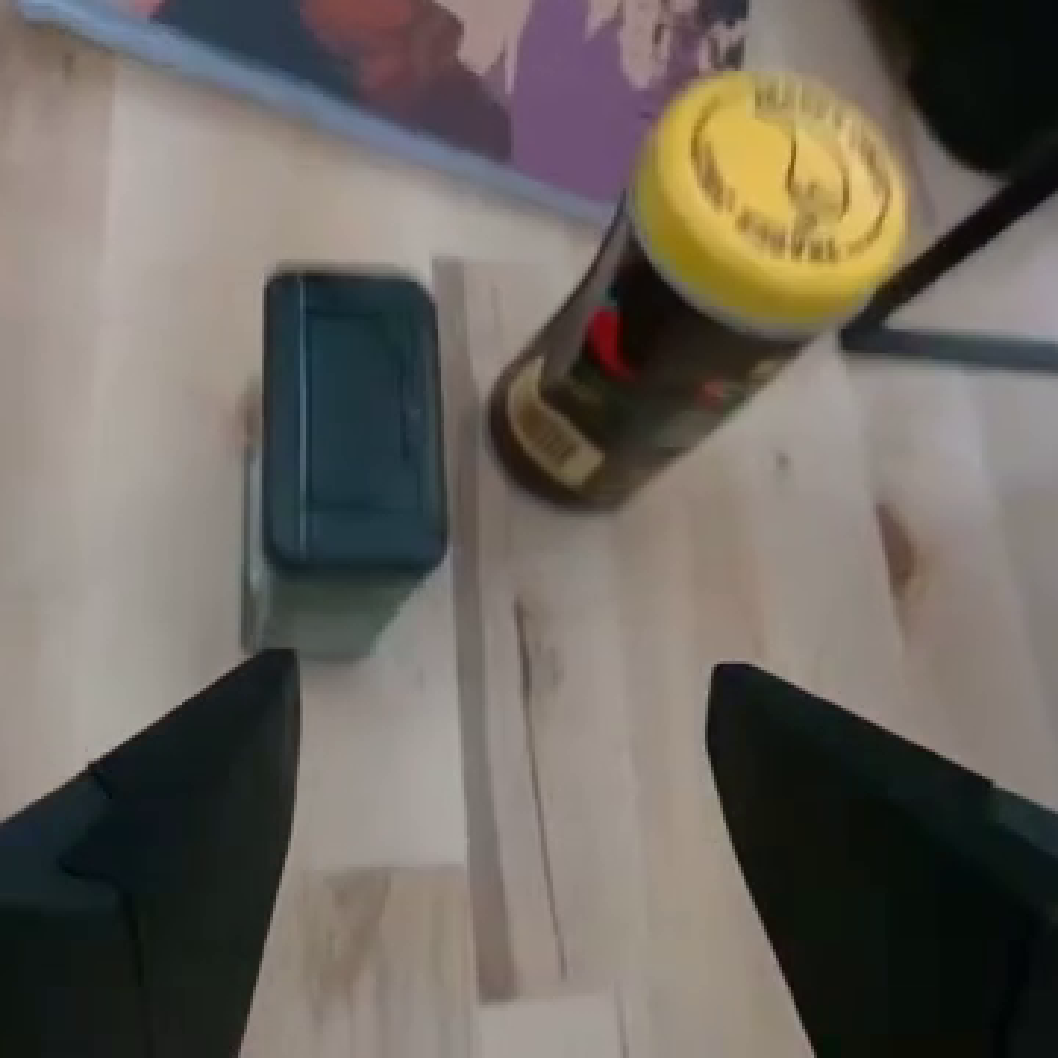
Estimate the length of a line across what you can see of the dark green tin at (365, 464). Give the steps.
Physical span ≈ 3.3 cm
Edge pixels: (251, 464), (442, 464)
Span in pixels = 442 - 251 = 191 px
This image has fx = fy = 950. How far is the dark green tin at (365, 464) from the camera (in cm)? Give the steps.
Depth = focal length × physical span / span in pixels = 950 × 3.3 / 191 = 16.4 cm
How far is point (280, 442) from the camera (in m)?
0.161
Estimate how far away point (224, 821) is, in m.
0.075
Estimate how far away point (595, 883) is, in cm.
23.1
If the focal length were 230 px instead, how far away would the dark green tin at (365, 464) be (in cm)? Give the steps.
Depth = focal length × physical span / span in pixels = 230 × 3.3 / 191 = 4.0 cm
